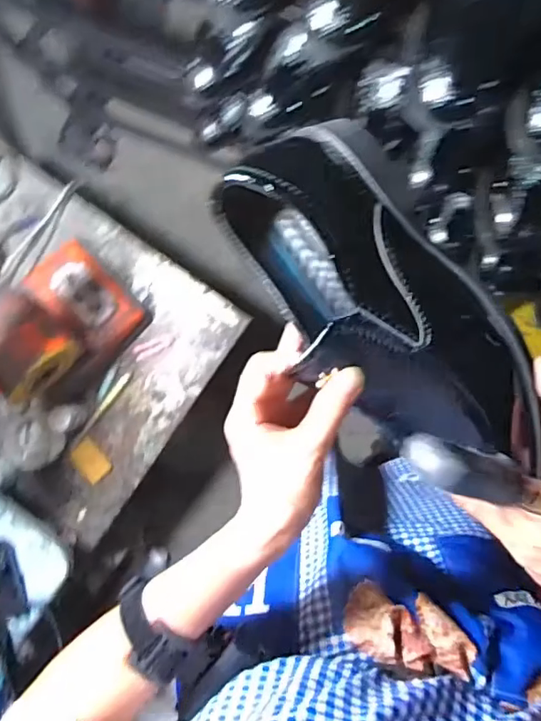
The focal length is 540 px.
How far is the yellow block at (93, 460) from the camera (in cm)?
97.0
